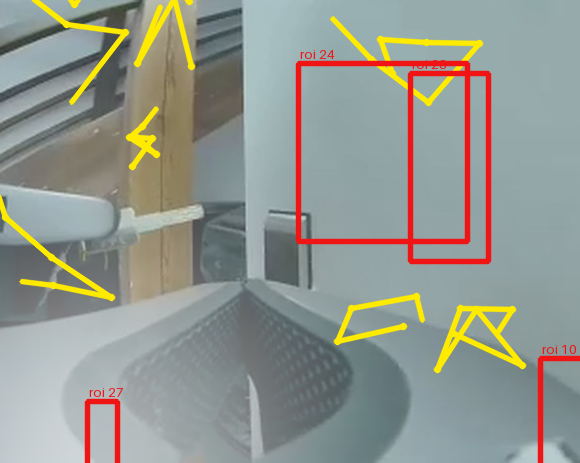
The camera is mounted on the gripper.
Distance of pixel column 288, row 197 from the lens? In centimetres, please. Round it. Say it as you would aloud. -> Thirty-four centimetres.
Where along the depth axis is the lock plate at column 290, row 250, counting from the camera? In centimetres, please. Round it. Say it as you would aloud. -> Thirty-three centimetres.
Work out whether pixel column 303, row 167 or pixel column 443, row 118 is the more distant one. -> Pixel column 303, row 167.
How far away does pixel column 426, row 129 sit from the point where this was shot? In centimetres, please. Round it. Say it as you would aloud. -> Twenty centimetres.
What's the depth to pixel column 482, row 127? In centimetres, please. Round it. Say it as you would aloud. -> Seventeen centimetres.
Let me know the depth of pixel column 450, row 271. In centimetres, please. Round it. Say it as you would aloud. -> Twenty-one centimetres.
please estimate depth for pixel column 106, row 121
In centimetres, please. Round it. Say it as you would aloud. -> Sixty-three centimetres.
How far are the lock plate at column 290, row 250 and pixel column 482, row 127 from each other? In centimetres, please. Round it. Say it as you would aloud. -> Twenty-three centimetres.
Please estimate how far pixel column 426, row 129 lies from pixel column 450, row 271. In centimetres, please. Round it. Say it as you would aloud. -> Eleven centimetres.
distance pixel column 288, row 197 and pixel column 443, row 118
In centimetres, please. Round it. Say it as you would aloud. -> Nineteen centimetres.
